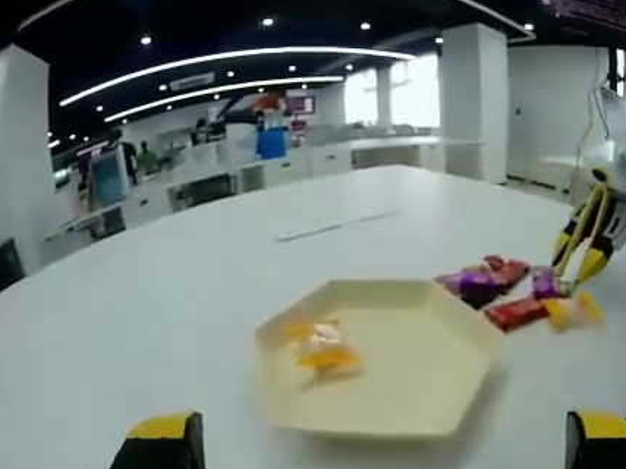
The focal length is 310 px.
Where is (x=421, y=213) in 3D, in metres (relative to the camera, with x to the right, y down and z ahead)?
(0.239, -0.051, 0.665)

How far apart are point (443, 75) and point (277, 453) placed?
197.59 inches

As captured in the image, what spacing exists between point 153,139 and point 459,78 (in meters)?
6.044

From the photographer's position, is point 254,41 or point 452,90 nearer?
point 452,90

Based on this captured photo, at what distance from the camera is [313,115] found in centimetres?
536.1

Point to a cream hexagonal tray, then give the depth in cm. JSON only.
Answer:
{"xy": [409, 397], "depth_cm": 20.9}

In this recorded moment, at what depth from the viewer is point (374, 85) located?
5.763 meters

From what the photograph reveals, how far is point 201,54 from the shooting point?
4399 mm

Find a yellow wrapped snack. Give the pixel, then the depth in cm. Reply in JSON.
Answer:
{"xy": [318, 351], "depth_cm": 25.3}

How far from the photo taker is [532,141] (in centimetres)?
387.1

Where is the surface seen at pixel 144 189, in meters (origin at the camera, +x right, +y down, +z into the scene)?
(-1.413, -0.411, 2.292)

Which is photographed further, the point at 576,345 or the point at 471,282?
the point at 471,282

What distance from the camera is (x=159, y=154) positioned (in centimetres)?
588.6

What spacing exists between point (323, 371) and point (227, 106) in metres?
7.117

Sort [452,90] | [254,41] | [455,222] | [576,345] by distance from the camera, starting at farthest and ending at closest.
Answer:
1. [254,41]
2. [452,90]
3. [455,222]
4. [576,345]

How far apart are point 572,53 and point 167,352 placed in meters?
5.429

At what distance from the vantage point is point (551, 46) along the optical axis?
3079 millimetres

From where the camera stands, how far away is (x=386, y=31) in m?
4.574

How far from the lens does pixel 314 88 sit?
6003mm
